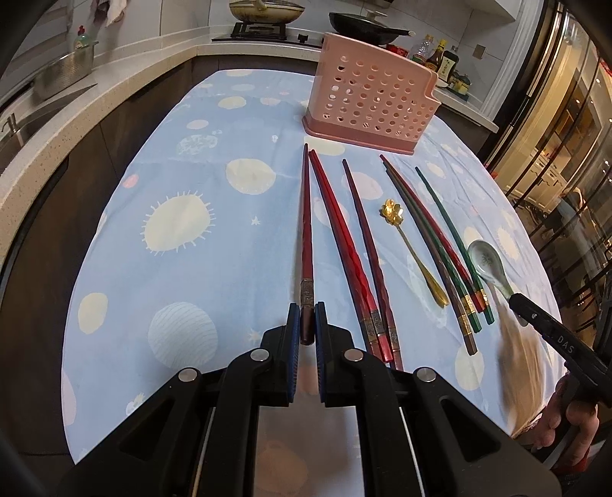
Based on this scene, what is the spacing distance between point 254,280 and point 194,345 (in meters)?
0.06

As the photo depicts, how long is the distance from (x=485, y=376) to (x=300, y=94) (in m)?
0.51

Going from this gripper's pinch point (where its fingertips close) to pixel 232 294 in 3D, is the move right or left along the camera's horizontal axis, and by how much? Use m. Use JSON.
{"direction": "left", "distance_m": 0.051}

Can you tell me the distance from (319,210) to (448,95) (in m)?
0.97

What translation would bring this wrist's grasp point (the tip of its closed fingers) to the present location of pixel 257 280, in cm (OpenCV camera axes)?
(-3.5, -1.2, 3.4)

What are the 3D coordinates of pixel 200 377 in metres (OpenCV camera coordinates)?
(-0.036, 0.043, 0.064)

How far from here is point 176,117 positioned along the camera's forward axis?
0.891ft

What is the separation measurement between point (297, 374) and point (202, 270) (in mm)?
98

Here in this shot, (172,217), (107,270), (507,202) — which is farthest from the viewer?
(507,202)

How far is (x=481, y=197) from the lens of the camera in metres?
0.33

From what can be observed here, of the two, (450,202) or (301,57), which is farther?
(301,57)

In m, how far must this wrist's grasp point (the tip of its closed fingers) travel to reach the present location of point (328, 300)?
0.04

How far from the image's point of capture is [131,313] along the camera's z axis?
12.7cm

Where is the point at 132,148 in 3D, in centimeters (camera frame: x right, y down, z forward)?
(-37.3, -21.3, 37.0)

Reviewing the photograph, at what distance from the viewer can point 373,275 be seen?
0.19 metres

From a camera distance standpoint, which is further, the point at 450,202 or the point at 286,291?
the point at 450,202

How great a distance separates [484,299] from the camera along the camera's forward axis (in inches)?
7.61

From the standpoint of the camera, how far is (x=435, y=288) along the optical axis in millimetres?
190

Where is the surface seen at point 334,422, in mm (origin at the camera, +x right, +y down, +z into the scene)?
(18, 109, 117)

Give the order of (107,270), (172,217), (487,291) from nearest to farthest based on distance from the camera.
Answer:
(107,270), (172,217), (487,291)

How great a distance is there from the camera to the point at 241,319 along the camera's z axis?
0.15m

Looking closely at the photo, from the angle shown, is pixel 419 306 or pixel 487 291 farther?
pixel 487 291

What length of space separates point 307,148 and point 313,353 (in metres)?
0.23

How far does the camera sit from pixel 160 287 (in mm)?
143

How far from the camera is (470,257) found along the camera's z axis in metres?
0.23

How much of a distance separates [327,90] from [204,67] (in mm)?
638

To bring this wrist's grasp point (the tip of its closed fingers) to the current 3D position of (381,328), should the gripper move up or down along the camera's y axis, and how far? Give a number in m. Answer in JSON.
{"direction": "down", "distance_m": 0.024}
